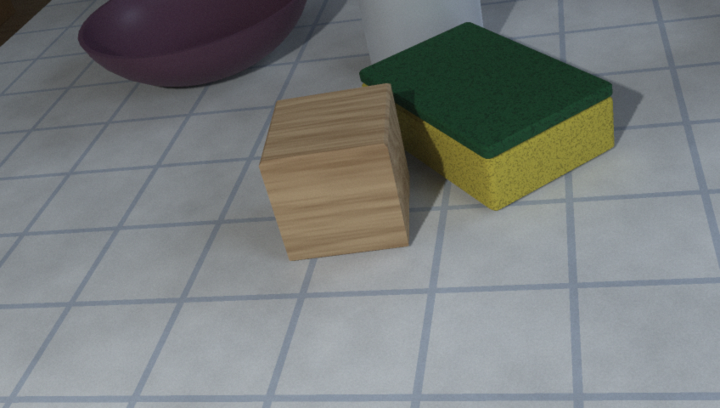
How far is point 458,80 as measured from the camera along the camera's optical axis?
398 mm

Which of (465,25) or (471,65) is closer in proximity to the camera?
(471,65)

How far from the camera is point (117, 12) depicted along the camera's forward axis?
575 millimetres

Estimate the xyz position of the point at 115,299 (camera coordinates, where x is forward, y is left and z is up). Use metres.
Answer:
(0.371, 0.107, -0.042)

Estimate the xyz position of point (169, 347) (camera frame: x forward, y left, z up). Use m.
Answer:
(0.338, 0.076, -0.057)

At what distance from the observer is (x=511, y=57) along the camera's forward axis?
405mm

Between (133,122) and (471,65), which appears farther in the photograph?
(133,122)

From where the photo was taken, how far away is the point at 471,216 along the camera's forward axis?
14.46 inches

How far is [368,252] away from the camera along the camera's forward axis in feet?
1.185

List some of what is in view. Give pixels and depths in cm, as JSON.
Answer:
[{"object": "bowl", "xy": [183, 31], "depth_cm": 59.1}]

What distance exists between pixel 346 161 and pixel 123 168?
181 mm

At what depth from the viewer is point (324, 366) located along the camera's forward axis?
12.29 inches

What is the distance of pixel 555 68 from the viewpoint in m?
0.388

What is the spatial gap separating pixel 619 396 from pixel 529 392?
0.094 feet

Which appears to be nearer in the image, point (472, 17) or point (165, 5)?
point (472, 17)

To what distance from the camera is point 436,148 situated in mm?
385

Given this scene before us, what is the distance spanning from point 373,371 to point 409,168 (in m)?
0.129

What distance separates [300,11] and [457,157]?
0.196 metres
